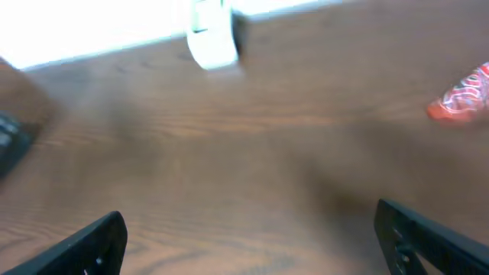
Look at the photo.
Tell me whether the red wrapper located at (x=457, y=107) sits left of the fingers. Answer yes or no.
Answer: no
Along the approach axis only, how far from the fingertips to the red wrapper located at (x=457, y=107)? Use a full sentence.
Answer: Only counting the approach direction, the red wrapper located at (x=457, y=107) is forward of the fingertip plane by 20.3 centimetres.
